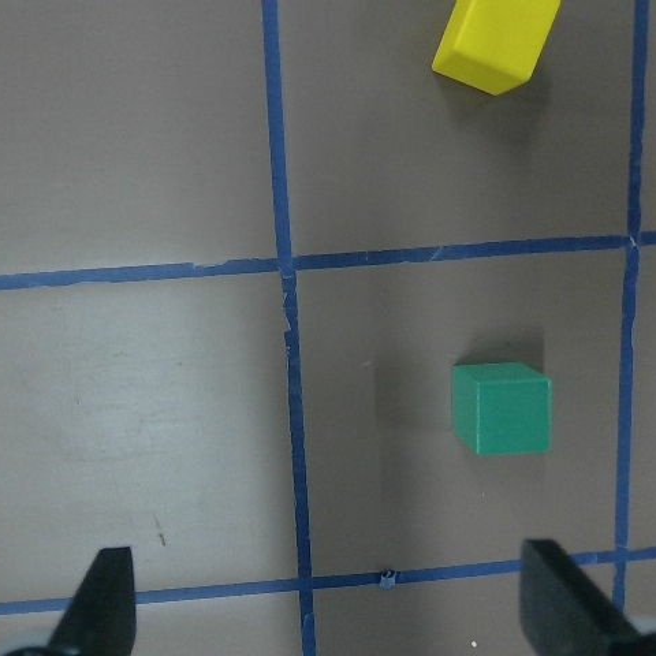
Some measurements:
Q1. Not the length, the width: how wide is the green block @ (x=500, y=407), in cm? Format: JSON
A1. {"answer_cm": 6.5}

